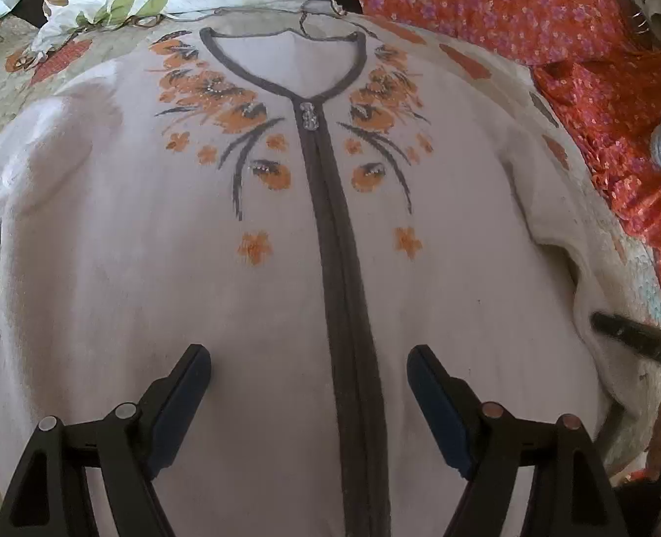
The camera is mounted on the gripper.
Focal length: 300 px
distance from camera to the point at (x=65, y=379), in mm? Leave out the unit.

91

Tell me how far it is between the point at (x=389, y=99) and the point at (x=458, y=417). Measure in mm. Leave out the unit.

238

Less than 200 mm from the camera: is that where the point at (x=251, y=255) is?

yes

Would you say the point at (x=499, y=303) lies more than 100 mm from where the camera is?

yes

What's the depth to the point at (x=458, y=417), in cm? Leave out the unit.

7.1

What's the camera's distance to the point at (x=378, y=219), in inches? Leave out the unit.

6.6

